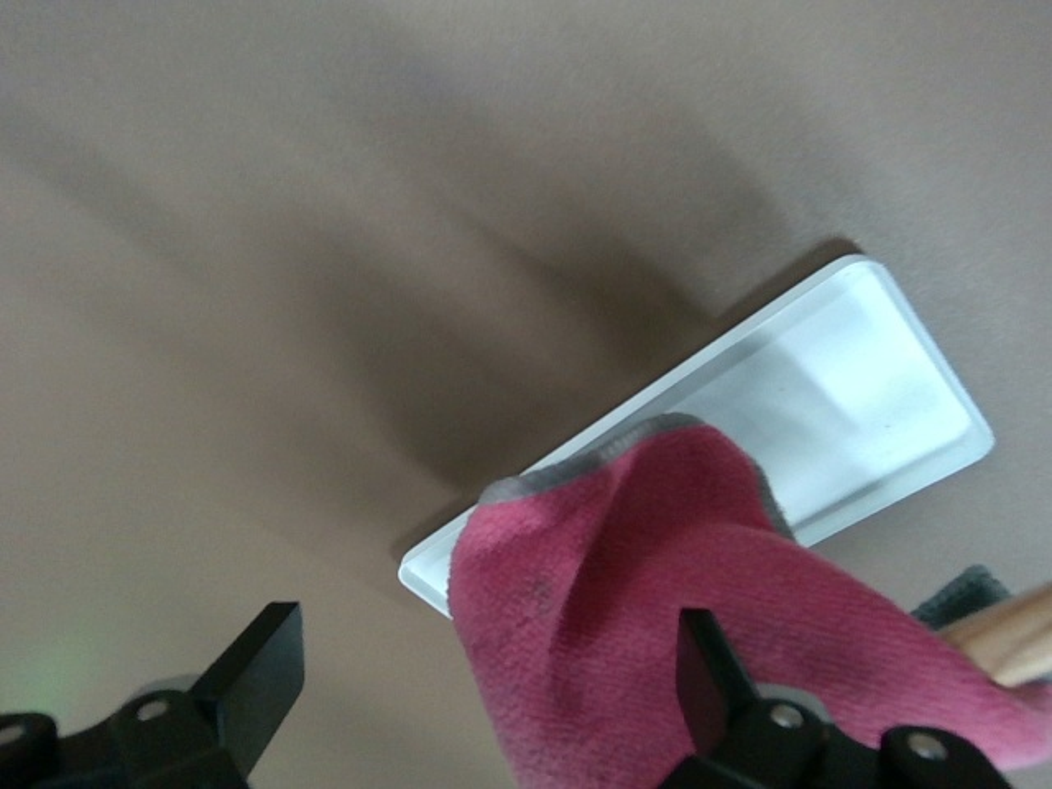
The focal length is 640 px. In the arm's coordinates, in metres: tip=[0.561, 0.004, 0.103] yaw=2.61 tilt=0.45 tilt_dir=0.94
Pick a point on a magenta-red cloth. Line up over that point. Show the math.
Magenta-red cloth: pixel (576, 576)
Where the gripper would land: (504, 517)
Gap right in the picture ~ 0.022 m
Gap up in the picture ~ -0.007 m
Picture right, in the arm's axes = (cos(yaw), sin(yaw)) = (cos(2.61), sin(2.61)) = (-0.862, 0.507)
Picture up, in the arm's axes = (-sin(yaw), cos(yaw)) = (-0.507, -0.862)
Move = gap right * picture right + gap up * picture up = 0.022 * (-0.862, 0.507) + (-0.007) * (-0.507, -0.862) = (-0.015, 0.017) m
Target = tip + move = (0.561, 0.004) + (-0.015, 0.017) = (0.546, 0.021) m
Distance to move = sqrt((-0.015)**2 + 0.017**2) = 0.023 m
Lined up to begin with (within 0.02 m)? 0.023 >= 0.02, so no
